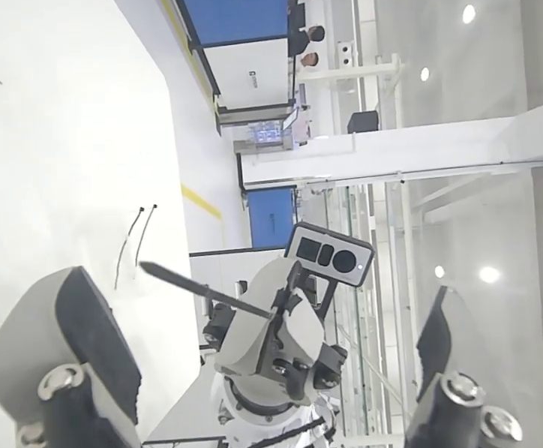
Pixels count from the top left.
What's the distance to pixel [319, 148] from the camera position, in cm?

324.9 centimeters

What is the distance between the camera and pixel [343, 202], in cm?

491.5 centimeters

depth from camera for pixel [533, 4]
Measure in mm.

2973 millimeters

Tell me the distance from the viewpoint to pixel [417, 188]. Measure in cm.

449.1 centimeters

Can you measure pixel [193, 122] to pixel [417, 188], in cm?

303.2 centimeters

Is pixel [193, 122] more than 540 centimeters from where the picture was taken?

no

